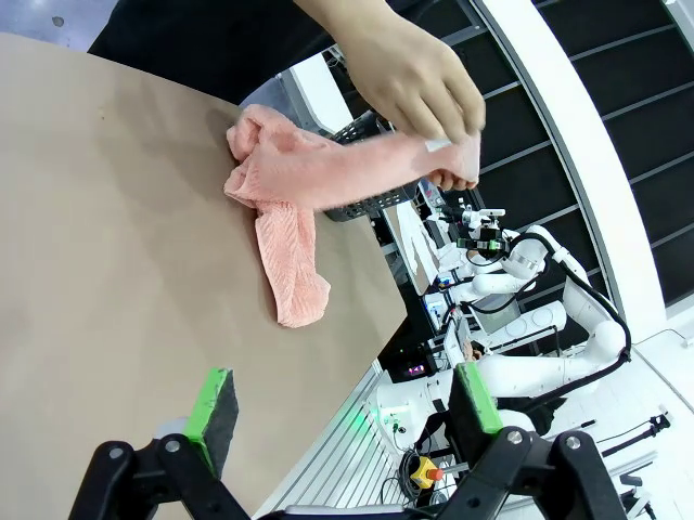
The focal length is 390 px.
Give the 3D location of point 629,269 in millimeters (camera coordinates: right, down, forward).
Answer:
(3531, 26, 4002)

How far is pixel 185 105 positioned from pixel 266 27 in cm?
18.9

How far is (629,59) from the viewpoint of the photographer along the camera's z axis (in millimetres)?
3465

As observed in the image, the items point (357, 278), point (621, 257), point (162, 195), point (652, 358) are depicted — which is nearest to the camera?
point (162, 195)

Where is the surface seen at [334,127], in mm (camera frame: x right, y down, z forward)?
(-40, -513, 1380)

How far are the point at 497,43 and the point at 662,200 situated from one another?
2970 mm

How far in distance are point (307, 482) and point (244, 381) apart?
37.0cm

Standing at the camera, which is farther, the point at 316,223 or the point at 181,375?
the point at 316,223

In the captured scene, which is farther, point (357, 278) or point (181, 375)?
point (357, 278)

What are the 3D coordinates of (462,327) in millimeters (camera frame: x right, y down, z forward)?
(857, 445, 2777)

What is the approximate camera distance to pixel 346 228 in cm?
102.1

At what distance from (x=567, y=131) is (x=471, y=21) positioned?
6.443ft

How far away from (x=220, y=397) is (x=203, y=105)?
0.610 metres

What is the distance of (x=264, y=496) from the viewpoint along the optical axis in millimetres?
391

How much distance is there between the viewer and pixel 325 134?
4.268 feet

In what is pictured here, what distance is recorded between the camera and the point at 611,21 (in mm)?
3418

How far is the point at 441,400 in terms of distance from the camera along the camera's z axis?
3.363 ft

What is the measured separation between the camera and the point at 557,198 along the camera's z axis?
4545mm

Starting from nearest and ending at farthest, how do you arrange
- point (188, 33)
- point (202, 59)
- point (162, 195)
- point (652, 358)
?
point (162, 195) < point (188, 33) < point (202, 59) < point (652, 358)

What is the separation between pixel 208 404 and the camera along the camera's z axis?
0.116m

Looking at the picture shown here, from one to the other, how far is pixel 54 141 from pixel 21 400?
0.837 ft

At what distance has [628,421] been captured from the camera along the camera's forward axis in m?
2.868
